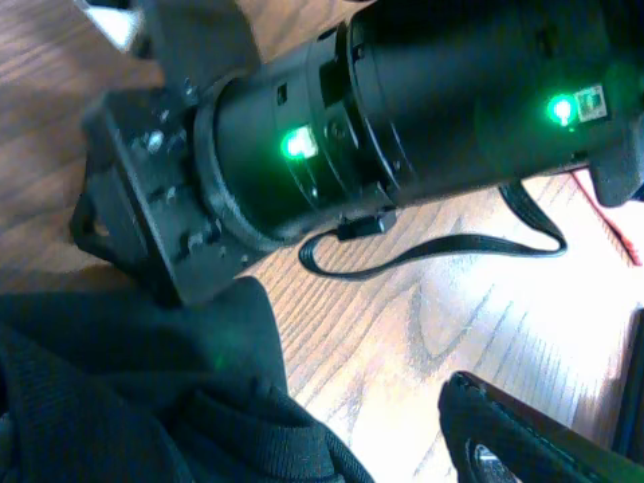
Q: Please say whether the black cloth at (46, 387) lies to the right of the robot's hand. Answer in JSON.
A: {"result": false}
